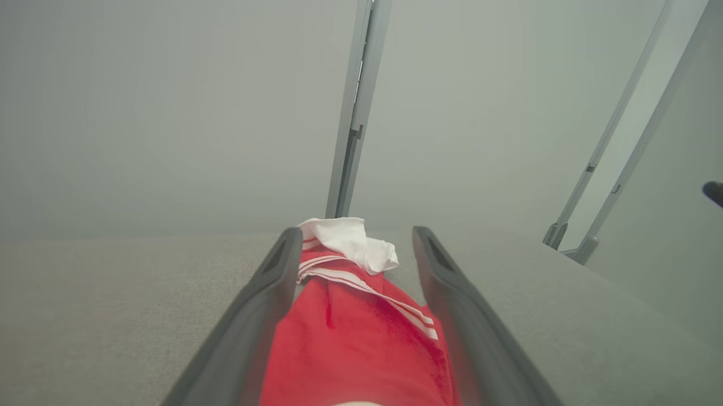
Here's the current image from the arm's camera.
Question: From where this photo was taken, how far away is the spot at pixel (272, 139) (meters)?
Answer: 0.590

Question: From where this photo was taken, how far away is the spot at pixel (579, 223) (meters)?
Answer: 1.136

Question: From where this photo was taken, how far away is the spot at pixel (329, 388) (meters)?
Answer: 0.185

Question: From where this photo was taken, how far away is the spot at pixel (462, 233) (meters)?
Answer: 0.542

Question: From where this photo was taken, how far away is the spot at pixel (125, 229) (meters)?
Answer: 0.550

